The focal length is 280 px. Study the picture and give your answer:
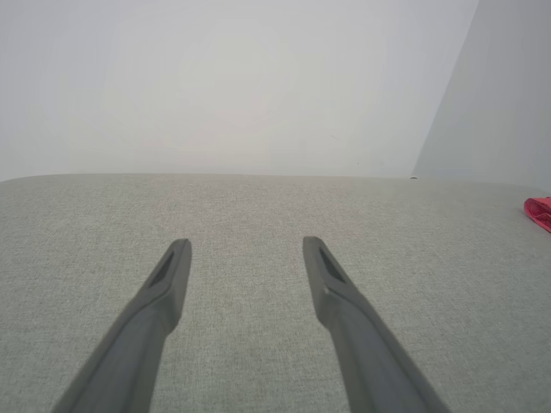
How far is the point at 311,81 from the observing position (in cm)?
63.7

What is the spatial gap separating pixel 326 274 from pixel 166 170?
64.3 centimetres

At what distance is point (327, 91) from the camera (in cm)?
65.5

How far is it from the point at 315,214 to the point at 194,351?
226 millimetres

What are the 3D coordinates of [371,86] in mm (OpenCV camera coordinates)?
(220, -275, 672)

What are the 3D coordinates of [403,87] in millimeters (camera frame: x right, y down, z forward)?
(300, -279, 689)

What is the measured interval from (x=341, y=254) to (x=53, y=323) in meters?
0.270

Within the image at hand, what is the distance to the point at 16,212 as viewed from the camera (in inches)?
12.64

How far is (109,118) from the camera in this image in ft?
1.885

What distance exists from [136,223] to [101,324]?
5.34 inches

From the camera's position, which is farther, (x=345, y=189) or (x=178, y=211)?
(x=345, y=189)

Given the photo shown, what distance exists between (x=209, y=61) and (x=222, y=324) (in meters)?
0.535

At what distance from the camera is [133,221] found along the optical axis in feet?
1.039

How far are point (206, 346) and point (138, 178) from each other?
328 millimetres

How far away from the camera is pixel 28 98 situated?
0.520m

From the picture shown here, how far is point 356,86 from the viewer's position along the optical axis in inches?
26.15

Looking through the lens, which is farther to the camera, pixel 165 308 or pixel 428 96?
pixel 428 96

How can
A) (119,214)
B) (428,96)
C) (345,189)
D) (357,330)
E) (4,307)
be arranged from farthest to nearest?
(428,96)
(345,189)
(119,214)
(4,307)
(357,330)

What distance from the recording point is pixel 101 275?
0.243m

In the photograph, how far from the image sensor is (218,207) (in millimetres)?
361

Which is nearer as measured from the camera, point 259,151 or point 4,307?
point 4,307

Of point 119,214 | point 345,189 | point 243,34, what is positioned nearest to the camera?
point 119,214

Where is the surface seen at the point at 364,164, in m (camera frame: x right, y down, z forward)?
(0.236, -0.110, 0.771)
